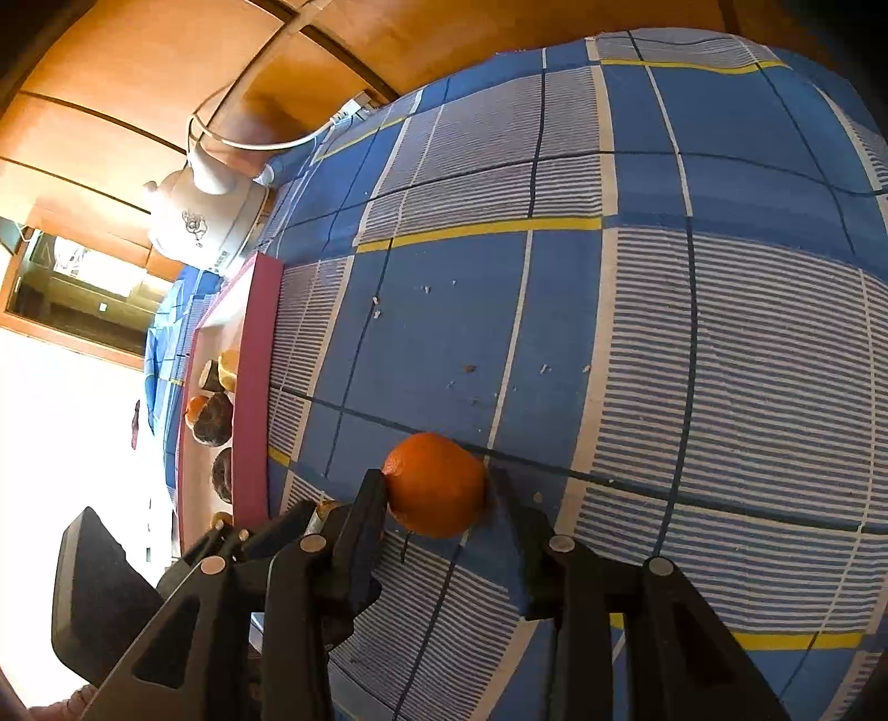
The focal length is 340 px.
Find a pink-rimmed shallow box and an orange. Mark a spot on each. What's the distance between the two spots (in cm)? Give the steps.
Pink-rimmed shallow box: at (251, 334), depth ~ 24.4 cm
Orange: at (433, 479), depth ~ 11.4 cm
Difference in the image plane ~ 16.6 cm
Depth difference = 24.4 - 11.4 = 13.0 cm
Straight-line distance = sqrt(difference in the image plane**2 + depth difference**2) = sqrt(16.6**2 + 13.0**2) = 21.1 cm
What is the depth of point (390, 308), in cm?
19.4
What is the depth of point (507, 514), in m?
0.093
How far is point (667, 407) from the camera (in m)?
0.102
